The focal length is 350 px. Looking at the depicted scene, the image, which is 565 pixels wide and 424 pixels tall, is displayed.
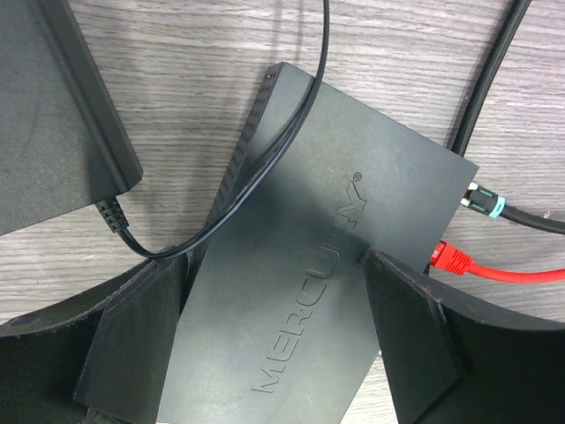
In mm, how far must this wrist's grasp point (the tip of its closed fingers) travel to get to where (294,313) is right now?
26

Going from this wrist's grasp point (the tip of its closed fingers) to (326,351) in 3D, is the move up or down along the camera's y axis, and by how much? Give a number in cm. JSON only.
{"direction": "down", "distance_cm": 4.6}

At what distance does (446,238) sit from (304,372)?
10.5cm

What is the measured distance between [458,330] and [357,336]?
0.097 m

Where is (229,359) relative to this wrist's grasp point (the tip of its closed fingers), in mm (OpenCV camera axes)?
(-20, 45, 0)

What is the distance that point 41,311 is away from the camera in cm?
8.0

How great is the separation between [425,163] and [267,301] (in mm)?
87

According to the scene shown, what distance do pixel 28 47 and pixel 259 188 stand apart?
0.079 meters

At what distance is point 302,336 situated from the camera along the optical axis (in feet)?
0.511

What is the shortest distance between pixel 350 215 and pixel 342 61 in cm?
6.6

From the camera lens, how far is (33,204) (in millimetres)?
103

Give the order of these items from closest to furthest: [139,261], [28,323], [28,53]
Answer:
[28,323], [28,53], [139,261]

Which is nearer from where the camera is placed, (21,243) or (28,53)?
(28,53)

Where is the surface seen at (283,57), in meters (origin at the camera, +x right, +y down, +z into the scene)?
(0.000, -0.064, 0.141)

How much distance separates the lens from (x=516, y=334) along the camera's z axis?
5.5 cm

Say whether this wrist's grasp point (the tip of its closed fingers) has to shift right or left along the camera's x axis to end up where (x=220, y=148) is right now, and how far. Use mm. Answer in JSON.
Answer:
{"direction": "left", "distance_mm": 23}

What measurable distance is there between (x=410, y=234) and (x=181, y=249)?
0.320ft

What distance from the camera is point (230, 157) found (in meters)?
0.148

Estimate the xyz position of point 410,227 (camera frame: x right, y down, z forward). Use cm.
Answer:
(5.6, 0.6, 15.3)

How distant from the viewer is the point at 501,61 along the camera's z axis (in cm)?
16.6

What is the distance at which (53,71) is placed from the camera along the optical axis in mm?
93

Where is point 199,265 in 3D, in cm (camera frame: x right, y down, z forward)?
(-3.3, 2.0, 13.6)

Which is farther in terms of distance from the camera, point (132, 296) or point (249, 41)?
point (249, 41)

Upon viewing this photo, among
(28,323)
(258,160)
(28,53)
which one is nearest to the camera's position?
(28,323)

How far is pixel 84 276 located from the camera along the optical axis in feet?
0.486

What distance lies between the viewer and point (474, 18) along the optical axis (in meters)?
0.156

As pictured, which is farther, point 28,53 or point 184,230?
point 184,230
